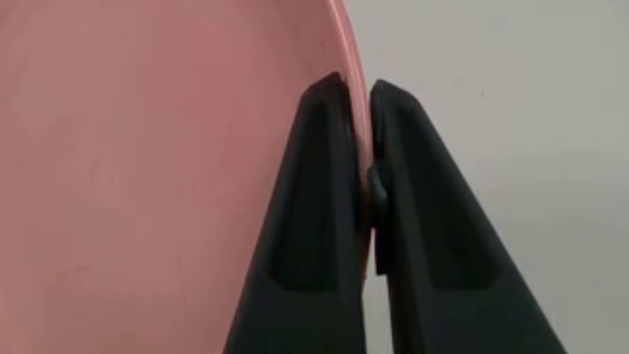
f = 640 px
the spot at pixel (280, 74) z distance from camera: 135 millimeters
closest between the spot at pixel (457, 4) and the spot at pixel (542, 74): the spot at pixel (542, 74)
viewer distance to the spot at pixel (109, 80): 160 millimeters
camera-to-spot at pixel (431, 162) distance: 97 millimeters
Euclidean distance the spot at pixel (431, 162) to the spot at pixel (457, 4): 399 millimeters
